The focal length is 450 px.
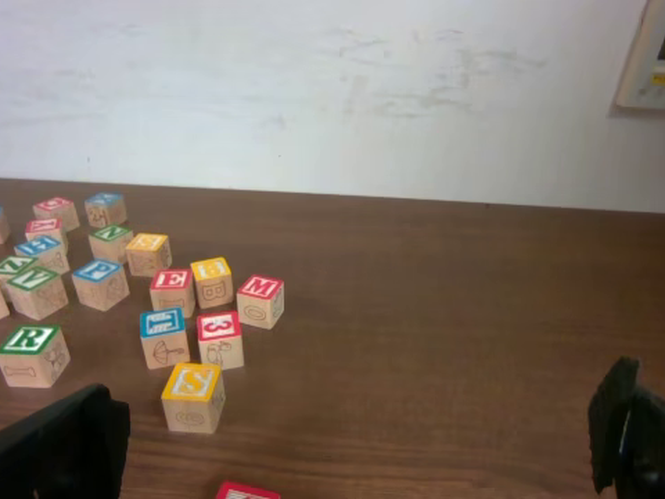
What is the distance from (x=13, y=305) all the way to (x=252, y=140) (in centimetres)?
33.0

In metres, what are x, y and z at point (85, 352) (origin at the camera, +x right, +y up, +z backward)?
(-0.190, -0.079, -0.346)

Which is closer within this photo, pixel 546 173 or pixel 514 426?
pixel 514 426

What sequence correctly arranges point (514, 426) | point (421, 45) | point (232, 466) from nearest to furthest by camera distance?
point (232, 466) → point (514, 426) → point (421, 45)

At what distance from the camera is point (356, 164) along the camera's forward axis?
606 mm

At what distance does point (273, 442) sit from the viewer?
11.20 inches

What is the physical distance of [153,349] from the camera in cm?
32.5

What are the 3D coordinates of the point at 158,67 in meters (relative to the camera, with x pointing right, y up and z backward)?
(-0.214, 0.224, -0.550)

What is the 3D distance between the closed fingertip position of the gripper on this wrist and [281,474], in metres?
0.20

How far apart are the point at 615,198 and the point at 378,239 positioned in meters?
0.36

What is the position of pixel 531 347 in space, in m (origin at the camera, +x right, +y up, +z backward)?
(0.165, -0.081, -0.372)

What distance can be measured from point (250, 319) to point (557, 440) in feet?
0.80

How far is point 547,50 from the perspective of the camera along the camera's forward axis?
52.8cm

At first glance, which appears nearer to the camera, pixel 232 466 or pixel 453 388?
pixel 232 466

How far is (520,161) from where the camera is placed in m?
0.60

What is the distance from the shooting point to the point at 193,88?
562mm

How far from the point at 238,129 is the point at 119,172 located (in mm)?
183

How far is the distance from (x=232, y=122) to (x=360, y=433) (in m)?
0.43

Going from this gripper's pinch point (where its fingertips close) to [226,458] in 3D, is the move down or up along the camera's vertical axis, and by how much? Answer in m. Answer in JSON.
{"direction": "down", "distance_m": 0.093}

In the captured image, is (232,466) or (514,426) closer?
(232,466)

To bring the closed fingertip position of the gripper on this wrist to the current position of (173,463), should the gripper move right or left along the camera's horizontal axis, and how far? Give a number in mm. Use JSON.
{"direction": "left", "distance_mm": 95}

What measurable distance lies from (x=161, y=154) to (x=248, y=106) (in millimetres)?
140

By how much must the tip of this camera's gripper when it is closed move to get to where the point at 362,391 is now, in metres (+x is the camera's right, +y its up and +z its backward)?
(0.021, -0.068, -0.229)

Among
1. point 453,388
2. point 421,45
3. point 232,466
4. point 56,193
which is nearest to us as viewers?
point 232,466

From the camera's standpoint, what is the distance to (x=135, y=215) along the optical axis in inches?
21.65

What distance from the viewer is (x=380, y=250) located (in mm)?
500

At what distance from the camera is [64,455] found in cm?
7.4
